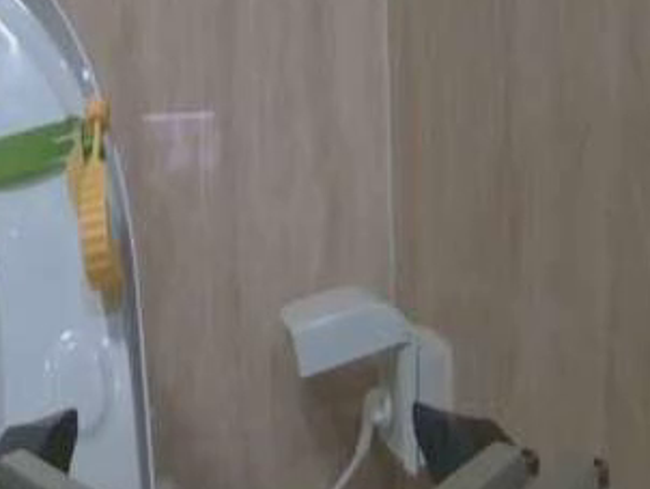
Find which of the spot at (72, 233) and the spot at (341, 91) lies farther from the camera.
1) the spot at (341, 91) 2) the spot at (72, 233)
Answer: 1)
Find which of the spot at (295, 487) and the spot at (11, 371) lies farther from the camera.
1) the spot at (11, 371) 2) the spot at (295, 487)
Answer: 2)
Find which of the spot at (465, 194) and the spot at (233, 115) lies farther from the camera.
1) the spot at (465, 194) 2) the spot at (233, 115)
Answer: 2)
